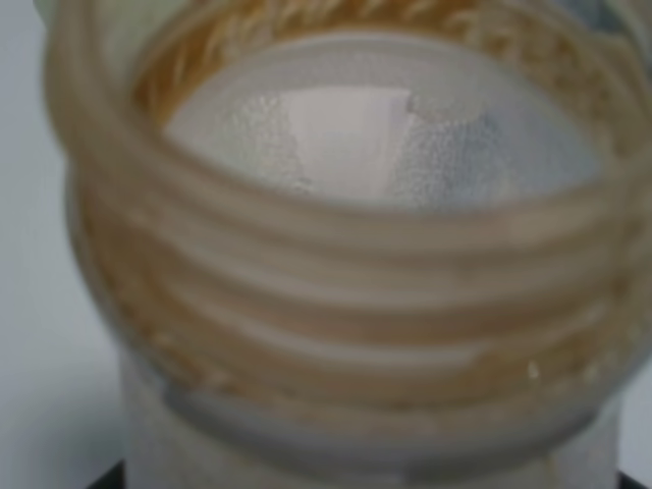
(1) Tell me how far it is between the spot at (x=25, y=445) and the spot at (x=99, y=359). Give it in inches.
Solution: Close to 1.2 inches.
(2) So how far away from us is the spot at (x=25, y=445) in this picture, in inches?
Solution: Approximately 6.5 inches.
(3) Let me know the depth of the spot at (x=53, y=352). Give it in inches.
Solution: I'd estimate 7.2 inches.
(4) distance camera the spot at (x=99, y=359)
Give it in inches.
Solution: Roughly 7.2 inches.
